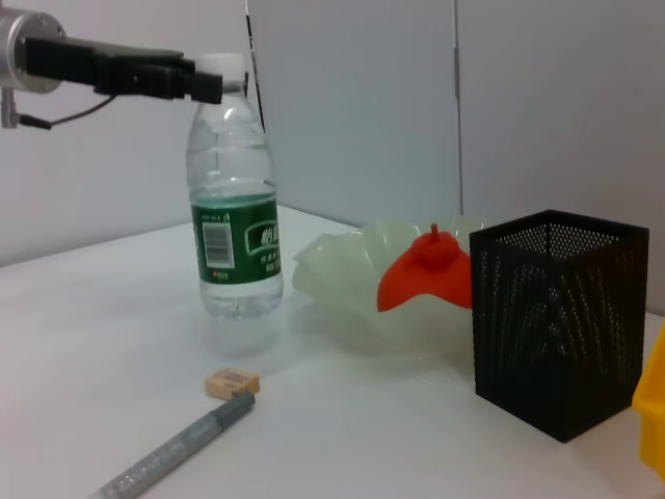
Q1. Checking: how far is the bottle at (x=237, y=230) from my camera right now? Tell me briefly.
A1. Around 44.5 centimeters.

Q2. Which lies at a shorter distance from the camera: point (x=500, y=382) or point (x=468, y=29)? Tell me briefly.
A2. Point (x=500, y=382) is nearer the lens.

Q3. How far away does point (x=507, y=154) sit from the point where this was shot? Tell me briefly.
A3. 59.0 centimeters from the camera.

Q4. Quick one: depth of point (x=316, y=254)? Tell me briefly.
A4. I'd estimate 55.7 centimeters.

